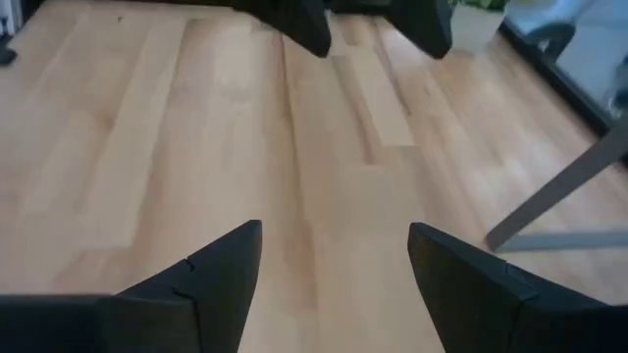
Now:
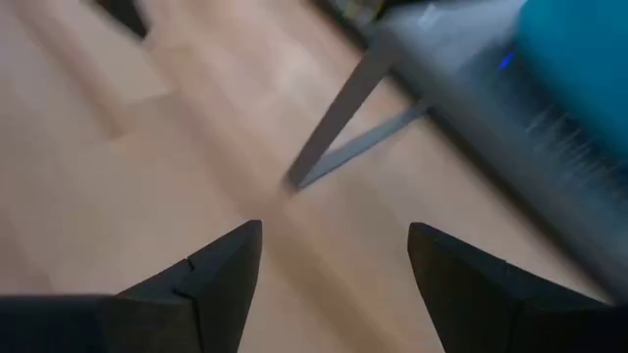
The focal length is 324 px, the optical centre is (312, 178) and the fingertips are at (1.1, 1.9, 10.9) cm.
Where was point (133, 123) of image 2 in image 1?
[384, 158]
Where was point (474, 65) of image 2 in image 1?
out of view
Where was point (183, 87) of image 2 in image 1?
[425, 146]
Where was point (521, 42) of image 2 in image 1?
out of view
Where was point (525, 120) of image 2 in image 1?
out of view
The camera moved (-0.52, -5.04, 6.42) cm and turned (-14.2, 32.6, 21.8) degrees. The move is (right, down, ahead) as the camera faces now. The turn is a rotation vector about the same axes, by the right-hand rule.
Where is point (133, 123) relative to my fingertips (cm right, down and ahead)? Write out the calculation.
Same point in image 1: (384, 158)
Lens distortion: small
Corrected for the turn = (384, 158) rotated by (14.2, -32.6, -21.8) degrees = (165, 81)
Shift in y = 81 - 123 = -42 px
Pixels from centre = 81 - 178 = -97 px
Depth = (focal length × move down - pixels from centre × move ahead) / shift = (324 × (-5.04) - (-97) × 6.42) / (-42) = (-1632.96 - (-622.74)) / (-42) = -1010.22 / (-42) = 24.1 cm
Right of the camera ≈ -13.5 cm
Down from the camera ≈ -4.2 cm
From the fingertips = (right, down, depth) - fingertips = (-13.5, -4.2, 24.1) - (1.1, 1.9, 10.9) = (-14.6, -6.1, 13.2) cm
Between the fingers? no
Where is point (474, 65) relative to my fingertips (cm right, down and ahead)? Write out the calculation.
Same point in image 1: out of view, so can't triangulate
Estimated depth ≈ 13.5 cm
Right of the camera = (x - centre x) × depth / focal length = (474 - 312) × 13.5 / 324 = 6.8 cm
Down from the camera = (y - centre y) × depth / focal length = (65 - 178) × 13.5 / 324 = -4.7 cm
From the fingertips = (right, down, depth) - fingertips = (6.8, -4.7, 13.5) - (1.1, 1.9, 10.9) = (5.7, -6.6, 2.6) cm
Between the fingers? no
